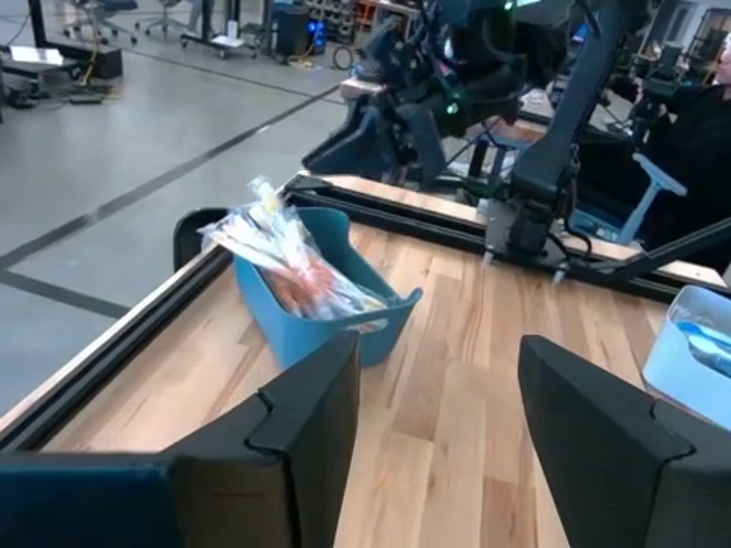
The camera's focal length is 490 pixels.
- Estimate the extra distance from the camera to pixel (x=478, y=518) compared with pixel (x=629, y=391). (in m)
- 0.30 m
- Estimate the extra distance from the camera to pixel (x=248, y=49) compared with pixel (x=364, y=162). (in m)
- 5.58 m
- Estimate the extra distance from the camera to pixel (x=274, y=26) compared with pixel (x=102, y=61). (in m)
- 1.50 m
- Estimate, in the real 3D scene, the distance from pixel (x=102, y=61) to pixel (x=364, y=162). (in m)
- 4.63 m
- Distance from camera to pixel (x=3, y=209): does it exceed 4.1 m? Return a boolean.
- False
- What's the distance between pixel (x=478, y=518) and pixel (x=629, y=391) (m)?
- 0.34 m
